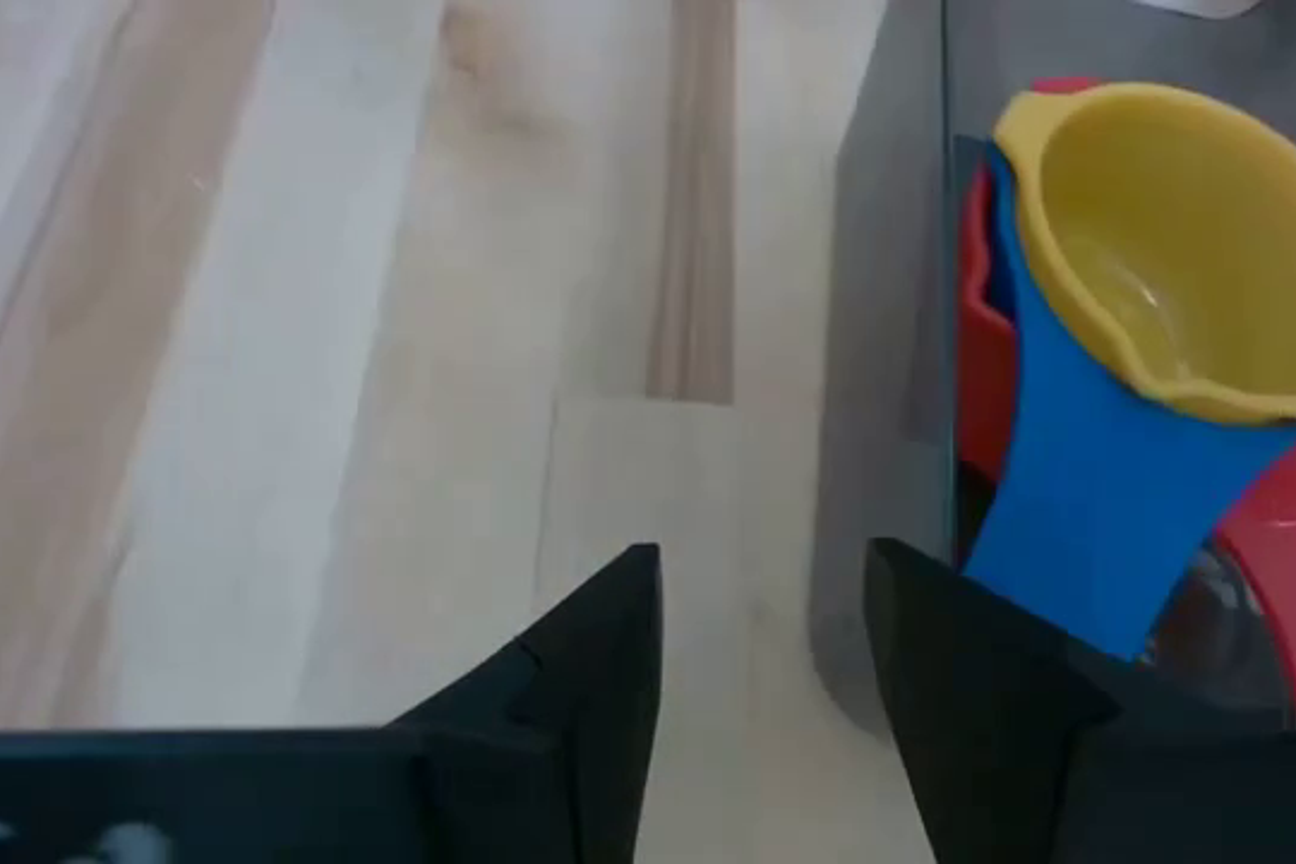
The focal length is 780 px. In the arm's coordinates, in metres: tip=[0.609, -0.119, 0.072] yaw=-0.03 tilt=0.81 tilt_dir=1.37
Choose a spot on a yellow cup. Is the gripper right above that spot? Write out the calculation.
Yellow cup: pixel (1230, 286)
Going straight down, the gripper lands at: (688, 658)
Error right in the picture ≈ 0.106 m
Error up in the picture ≈ 0.070 m
Picture right, in the arm's axes = (cos(yaw), sin(yaw)) = (cos(-0.03), sin(-0.03)) = (1.000, -0.030)
Picture up, in the arm's axes = (-sin(yaw), cos(yaw)) = (0.030, 1.000)
Move = error right * picture right + error up * picture up = 0.106 * (1.000, -0.030) + 0.070 * (0.030, 1.000) = (0.108, 0.067) m
Goal = tip + move = (0.609, -0.119) + (0.108, 0.067) = (0.717, -0.052) m
Distance to move = sqrt(0.108^2 + 0.067^2) = 0.127 m
Lined up (within 0.02 m)? 0.127 >= 0.02, so no
